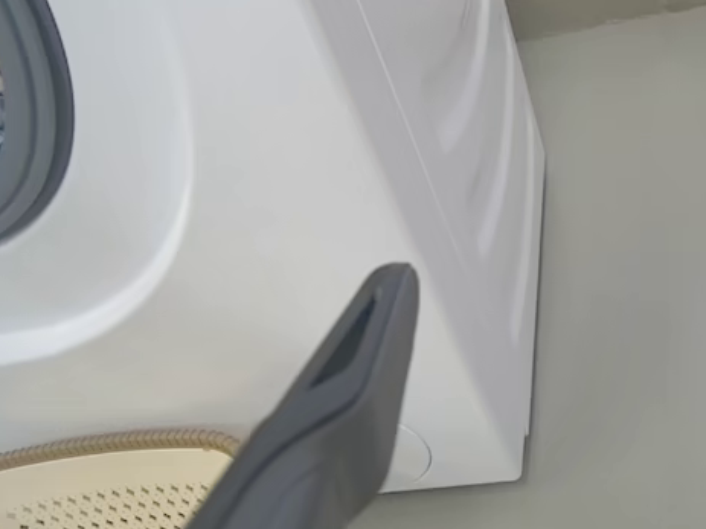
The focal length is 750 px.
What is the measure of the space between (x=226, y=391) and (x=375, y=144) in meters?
0.22

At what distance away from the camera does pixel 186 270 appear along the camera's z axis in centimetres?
43.0

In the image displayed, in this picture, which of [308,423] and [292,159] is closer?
[308,423]

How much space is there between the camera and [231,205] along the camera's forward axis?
0.39 meters

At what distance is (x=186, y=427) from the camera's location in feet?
1.77

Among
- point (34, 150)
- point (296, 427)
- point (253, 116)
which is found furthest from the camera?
point (34, 150)

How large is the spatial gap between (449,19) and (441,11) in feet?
0.04

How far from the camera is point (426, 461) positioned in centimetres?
51.5

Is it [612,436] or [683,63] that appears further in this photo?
[683,63]

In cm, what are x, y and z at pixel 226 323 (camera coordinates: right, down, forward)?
(-6.8, 3.2, 45.5)

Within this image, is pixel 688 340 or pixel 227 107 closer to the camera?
pixel 227 107

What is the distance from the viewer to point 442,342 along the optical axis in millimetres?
425

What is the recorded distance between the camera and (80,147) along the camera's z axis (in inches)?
16.25

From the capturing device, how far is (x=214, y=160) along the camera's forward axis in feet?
1.22

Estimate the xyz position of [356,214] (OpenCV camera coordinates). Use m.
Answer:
(0.002, -0.025, 0.374)

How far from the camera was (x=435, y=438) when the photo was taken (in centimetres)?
49.4

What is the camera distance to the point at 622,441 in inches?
20.20

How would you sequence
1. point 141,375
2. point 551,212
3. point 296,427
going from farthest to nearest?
point 551,212
point 141,375
point 296,427

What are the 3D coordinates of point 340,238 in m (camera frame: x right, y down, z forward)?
(-0.005, -0.013, 0.388)

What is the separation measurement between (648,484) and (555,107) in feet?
1.61

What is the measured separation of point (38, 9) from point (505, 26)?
390mm

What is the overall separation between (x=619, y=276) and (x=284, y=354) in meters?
0.31

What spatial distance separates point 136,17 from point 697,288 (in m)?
0.46
